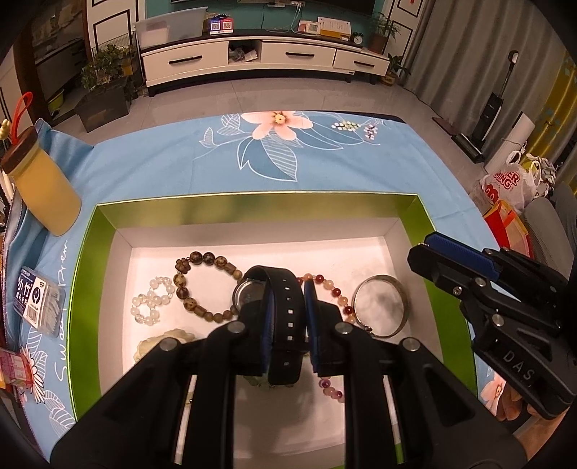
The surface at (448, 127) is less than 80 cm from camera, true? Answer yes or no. No
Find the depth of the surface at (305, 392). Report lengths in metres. In camera coordinates, the surface at (305, 392) has a depth of 0.141 m.
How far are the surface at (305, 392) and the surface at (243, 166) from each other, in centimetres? The 3D distance between the surface at (305, 392) and the surface at (243, 166) comes to 25.0 cm.
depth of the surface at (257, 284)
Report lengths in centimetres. From the lens, the surface at (257, 284) is about 15.5 cm away.
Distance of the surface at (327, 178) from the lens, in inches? The surface at (327, 178) appears at a camera distance of 10.6 in.
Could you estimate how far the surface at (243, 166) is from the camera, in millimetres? The distance between the lens and the surface at (243, 166) is 263 mm.
